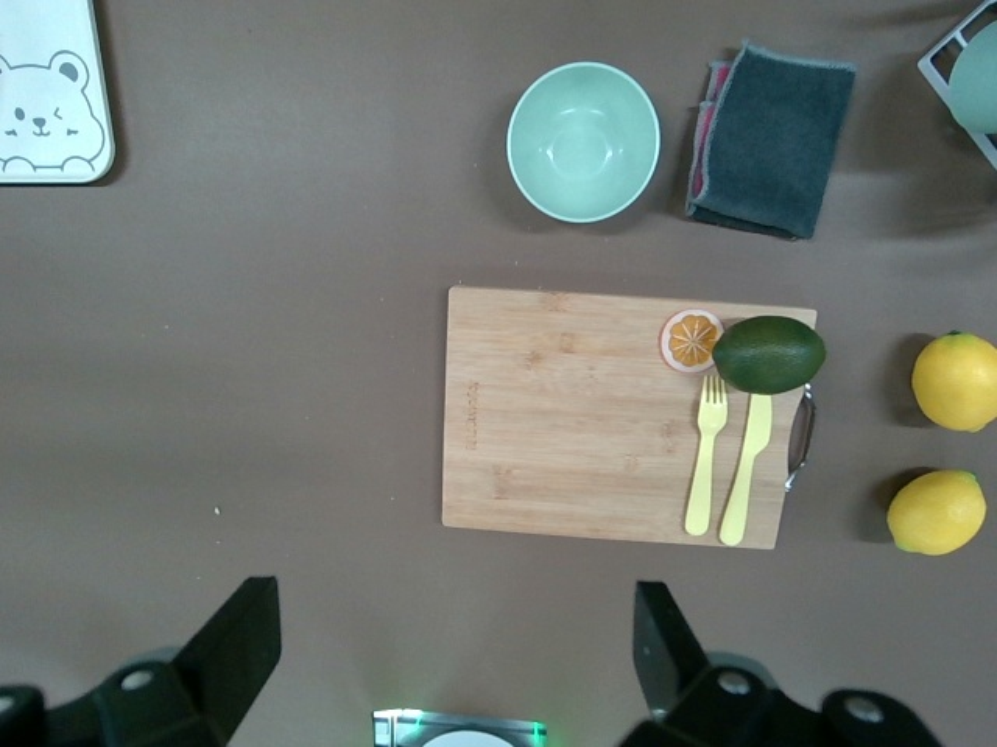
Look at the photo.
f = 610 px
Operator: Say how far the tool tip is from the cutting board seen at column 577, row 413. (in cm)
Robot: 41.1 cm
